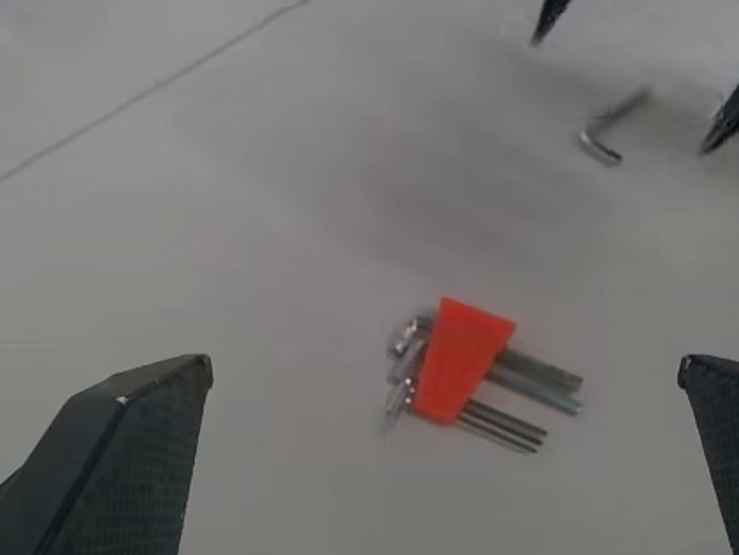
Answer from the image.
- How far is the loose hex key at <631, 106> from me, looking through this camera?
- Maybe 35.9 cm.
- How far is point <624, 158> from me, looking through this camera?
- Maybe 33.2 cm.
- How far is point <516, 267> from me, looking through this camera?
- Maybe 28.1 cm.
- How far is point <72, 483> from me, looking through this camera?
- Maybe 6.4 cm.
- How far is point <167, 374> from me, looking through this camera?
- Maybe 8.8 cm.
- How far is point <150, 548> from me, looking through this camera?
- Maybe 7.6 cm.
